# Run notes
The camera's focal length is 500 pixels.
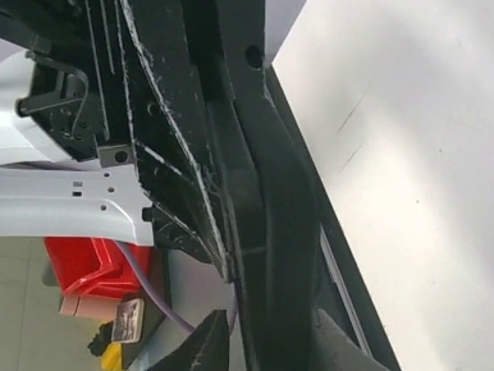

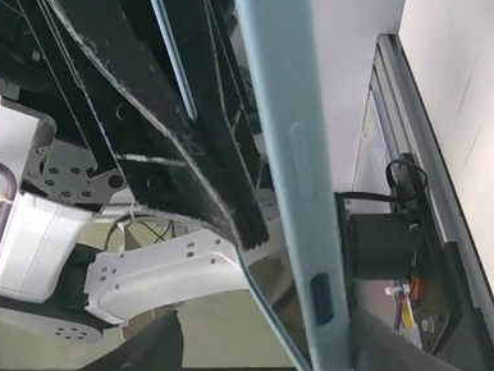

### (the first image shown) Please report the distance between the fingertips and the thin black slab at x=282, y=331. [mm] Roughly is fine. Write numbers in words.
Twenty-five millimetres

